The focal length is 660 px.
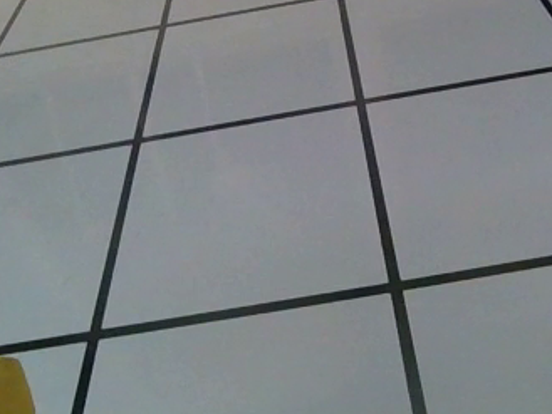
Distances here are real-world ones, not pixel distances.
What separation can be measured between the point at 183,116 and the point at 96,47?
9.5 centimetres

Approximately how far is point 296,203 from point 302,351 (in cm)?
6.3

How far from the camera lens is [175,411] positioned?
0.20m

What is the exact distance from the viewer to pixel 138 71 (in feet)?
1.12

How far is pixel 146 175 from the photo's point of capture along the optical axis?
0.28 meters

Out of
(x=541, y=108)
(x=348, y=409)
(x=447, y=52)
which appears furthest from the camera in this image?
(x=447, y=52)

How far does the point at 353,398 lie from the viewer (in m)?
0.19

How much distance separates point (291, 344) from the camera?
20.8 cm

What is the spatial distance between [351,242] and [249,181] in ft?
0.18

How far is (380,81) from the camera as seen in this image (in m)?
0.29

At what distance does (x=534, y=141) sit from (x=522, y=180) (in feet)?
0.07

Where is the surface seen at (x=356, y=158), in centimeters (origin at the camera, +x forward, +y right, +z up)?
(26.0, 3.2, 1.9)

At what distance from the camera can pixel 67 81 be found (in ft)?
1.14

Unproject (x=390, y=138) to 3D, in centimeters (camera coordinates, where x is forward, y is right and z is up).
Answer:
(26.5, 4.6, 2.8)

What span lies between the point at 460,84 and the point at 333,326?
0.13m

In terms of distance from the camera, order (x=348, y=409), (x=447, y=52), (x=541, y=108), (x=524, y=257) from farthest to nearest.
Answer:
(x=447, y=52), (x=541, y=108), (x=524, y=257), (x=348, y=409)

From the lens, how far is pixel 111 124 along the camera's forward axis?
1.020ft

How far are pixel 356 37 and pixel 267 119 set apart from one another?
70 mm

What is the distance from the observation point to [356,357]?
0.656 feet

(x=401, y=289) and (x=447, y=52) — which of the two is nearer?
(x=401, y=289)

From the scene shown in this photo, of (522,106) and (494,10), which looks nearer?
(522,106)

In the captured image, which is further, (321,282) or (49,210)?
(49,210)

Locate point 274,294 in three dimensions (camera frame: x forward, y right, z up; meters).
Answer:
(0.223, 0.000, -0.028)
